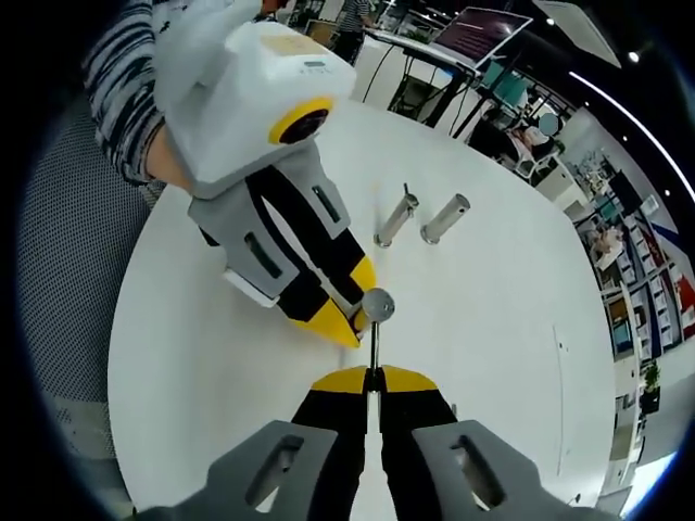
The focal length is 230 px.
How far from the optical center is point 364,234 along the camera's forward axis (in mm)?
228

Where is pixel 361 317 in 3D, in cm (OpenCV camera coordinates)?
(-0.1, 2.9, 12.7)

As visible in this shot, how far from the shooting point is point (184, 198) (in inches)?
6.88

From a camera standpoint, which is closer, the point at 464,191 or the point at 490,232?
the point at 490,232

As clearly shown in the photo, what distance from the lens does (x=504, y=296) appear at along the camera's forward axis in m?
0.26

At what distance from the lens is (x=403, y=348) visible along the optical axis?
185 millimetres

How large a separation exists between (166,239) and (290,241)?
0.12 meters

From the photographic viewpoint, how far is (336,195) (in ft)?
0.46

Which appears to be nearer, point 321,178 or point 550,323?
point 321,178

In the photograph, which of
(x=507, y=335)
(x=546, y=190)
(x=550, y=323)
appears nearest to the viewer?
(x=507, y=335)

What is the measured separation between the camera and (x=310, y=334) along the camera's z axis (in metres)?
0.17

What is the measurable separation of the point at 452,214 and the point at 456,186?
0.17 m

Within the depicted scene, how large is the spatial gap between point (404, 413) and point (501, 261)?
301 mm

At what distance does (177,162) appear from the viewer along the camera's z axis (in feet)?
0.21

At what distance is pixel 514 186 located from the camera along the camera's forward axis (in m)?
0.48

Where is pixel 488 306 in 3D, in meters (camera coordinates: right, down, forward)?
(0.149, 0.049, 0.243)

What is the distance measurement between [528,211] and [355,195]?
0.46m

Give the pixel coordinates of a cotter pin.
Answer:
(373, 345)
